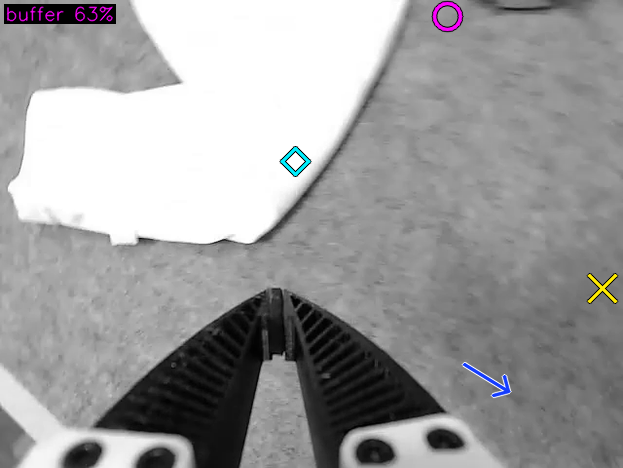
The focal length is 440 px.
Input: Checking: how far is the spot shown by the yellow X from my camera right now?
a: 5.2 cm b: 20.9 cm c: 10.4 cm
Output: b
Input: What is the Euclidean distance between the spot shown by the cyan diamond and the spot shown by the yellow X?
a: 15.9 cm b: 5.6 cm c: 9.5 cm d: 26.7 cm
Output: a
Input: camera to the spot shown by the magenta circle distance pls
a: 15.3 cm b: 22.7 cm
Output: b
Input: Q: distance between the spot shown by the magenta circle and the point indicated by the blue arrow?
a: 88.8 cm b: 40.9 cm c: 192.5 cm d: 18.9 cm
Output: d
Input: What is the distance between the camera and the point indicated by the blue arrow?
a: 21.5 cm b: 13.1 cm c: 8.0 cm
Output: a
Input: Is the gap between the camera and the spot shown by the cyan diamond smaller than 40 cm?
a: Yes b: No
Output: a
